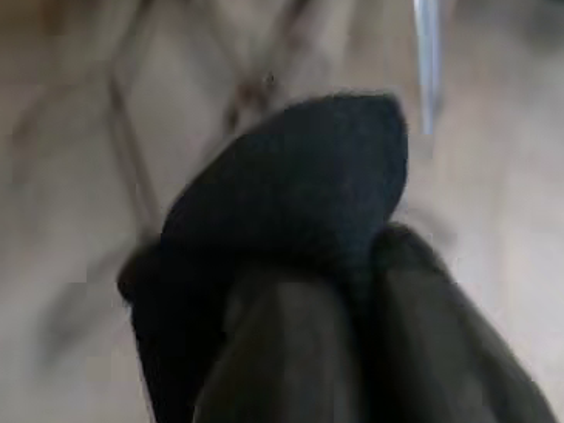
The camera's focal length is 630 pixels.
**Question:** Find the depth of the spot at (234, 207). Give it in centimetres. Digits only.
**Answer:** 8.6

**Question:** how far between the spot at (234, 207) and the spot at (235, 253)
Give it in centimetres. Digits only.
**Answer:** 0.7

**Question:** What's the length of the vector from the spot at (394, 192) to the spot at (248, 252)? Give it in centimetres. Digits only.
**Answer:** 2.4

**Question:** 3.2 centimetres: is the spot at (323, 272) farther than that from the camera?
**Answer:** yes

